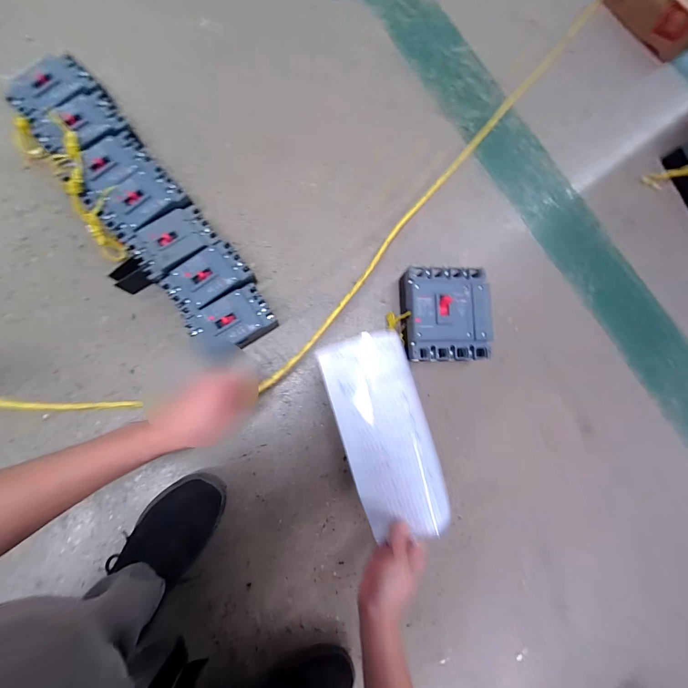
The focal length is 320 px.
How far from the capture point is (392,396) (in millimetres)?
488

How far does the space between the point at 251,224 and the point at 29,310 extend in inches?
15.73

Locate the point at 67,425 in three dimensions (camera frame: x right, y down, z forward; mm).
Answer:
(-450, 132, 515)

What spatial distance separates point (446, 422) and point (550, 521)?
27.4 cm

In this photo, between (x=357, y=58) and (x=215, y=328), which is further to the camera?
(x=357, y=58)

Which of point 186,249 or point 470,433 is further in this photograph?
point 470,433

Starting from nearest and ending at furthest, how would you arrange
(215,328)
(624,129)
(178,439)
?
1. (178,439)
2. (215,328)
3. (624,129)

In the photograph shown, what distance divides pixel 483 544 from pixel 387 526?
24.0 cm

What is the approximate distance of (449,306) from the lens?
543 mm

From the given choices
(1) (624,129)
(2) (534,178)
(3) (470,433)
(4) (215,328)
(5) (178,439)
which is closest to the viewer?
(5) (178,439)

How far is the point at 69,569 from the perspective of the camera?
48.2cm

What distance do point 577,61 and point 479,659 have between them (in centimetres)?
126.7

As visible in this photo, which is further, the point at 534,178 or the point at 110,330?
the point at 534,178

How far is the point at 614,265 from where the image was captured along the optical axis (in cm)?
67.2

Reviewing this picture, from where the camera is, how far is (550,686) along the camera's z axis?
1.799 feet

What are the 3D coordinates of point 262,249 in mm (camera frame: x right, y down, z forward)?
(-153, -177, 592)

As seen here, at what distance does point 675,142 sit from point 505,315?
1.882 ft

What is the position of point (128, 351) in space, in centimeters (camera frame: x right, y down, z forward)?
(-37.2, 1.4, 54.5)

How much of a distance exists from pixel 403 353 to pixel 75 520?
22.91 inches

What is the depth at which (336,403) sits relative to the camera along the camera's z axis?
19.15 inches

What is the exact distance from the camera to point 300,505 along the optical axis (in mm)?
544

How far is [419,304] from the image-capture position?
536 millimetres

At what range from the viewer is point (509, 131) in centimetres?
67.9
